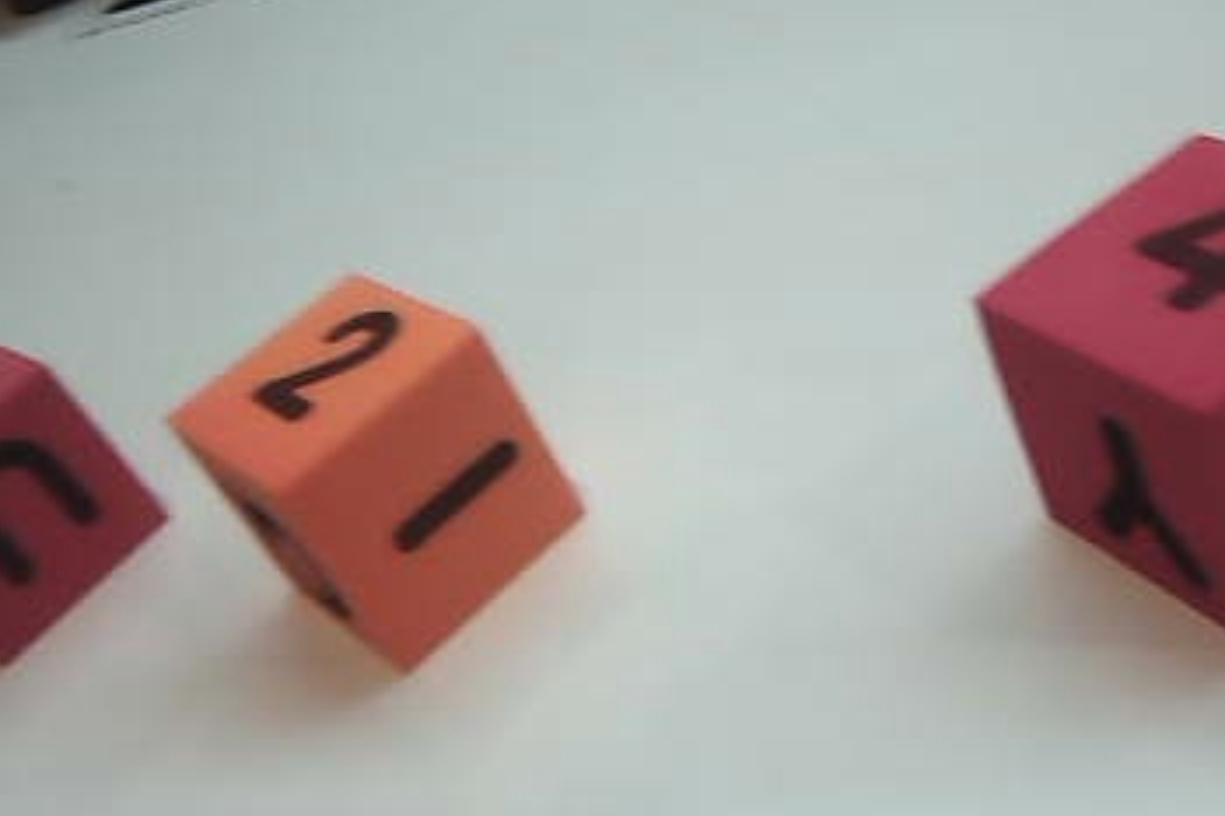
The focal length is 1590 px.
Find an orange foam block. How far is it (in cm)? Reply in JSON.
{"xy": [383, 467], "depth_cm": 29.9}
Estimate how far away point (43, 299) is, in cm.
52.7
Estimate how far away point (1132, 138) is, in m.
0.36
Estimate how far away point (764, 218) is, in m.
0.40
